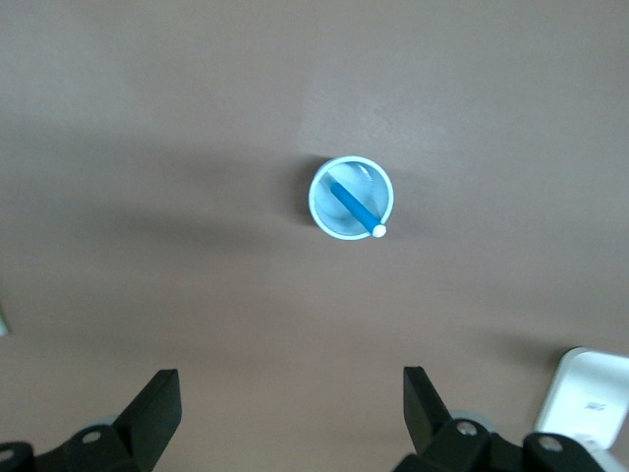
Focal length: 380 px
Which one is closer to the lens, the point at <335, 442> or the point at <384, 90>, in this image?

The point at <384, 90>

At which pixel can you see a marker, and how far away, in cm? If something is missing from the image, reply "absent".

<353, 205>, 42.6 cm

Report the depth value at the point at <474, 113>.

Approximately 48.2 cm

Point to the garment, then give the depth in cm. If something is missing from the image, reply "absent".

absent

